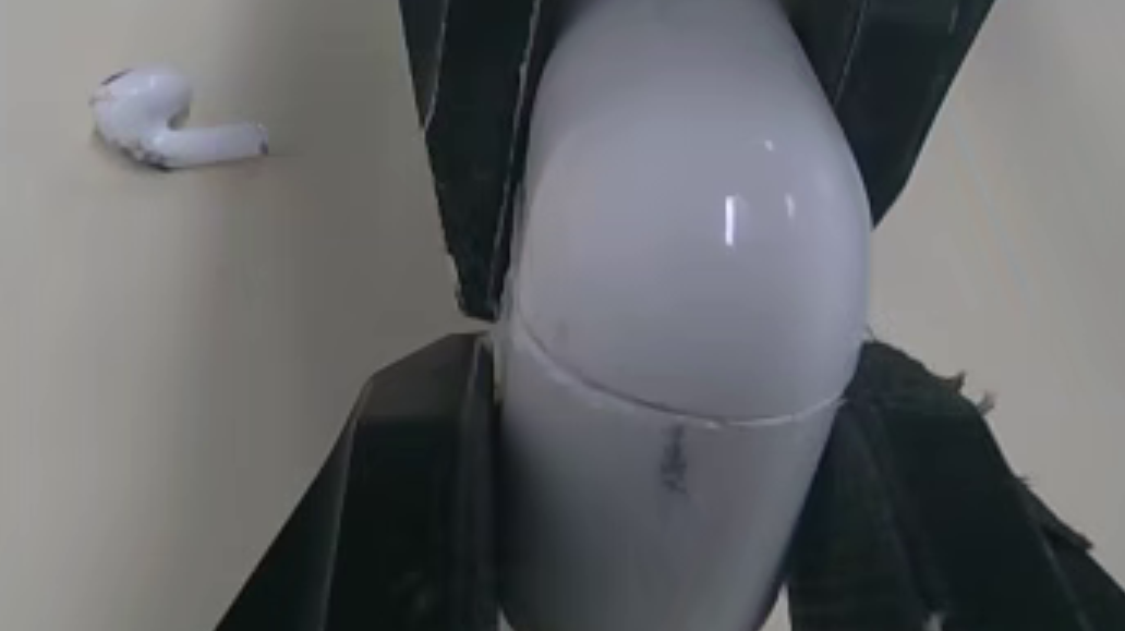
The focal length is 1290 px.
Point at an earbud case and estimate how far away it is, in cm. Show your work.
Position in the image: (675, 230)
Endpoints: (505, 292), (859, 356)
Size in pixels = sqrt((859 - 505)^2 + (356 - 292)^2) = 360 px
True size ≈ 2.0 cm
Depth = focal length * true size / size in pixels = 1290 * 2.0 / 360 = 7.2 cm
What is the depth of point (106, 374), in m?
0.201
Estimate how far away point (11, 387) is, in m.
0.199
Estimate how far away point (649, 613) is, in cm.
7.6
